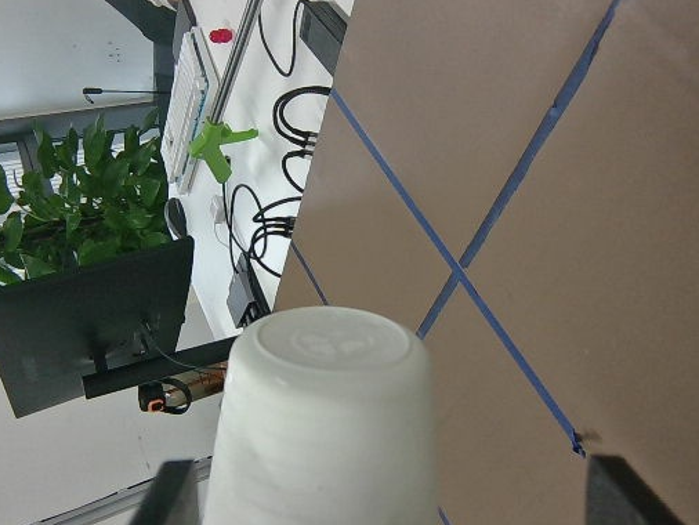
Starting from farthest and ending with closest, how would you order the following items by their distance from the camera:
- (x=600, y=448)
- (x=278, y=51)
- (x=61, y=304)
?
1. (x=61, y=304)
2. (x=278, y=51)
3. (x=600, y=448)

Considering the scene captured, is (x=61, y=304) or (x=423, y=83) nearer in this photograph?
(x=423, y=83)

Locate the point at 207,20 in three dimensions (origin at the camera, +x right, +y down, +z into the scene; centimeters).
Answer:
(-24.4, -41.8, 109.1)

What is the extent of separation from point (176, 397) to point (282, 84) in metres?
0.76

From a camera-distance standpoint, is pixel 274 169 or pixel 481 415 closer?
pixel 481 415

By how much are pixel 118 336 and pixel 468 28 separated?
2.857 ft

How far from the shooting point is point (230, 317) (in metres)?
1.39

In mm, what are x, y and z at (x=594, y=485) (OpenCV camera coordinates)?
(53, 49, 143)

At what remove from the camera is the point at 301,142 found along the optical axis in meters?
0.79

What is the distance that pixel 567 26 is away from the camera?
0.38 meters

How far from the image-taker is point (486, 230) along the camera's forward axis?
1.596 feet

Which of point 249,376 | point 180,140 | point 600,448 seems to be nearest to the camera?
point 249,376

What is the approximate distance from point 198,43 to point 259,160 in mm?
262

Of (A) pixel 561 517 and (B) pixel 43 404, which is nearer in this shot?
(A) pixel 561 517

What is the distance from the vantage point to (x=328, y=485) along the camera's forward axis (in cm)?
16.2

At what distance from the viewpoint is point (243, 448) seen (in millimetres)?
169

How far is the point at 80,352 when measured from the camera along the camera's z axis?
3.598 ft

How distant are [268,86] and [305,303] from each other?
0.34 meters

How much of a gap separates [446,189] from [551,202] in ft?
0.36

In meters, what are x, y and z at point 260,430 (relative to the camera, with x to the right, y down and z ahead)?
(-0.023, 0.043, 0.164)

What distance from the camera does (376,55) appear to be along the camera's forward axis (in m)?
0.56

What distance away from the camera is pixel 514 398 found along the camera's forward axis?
50.7cm

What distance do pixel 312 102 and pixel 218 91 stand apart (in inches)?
6.62
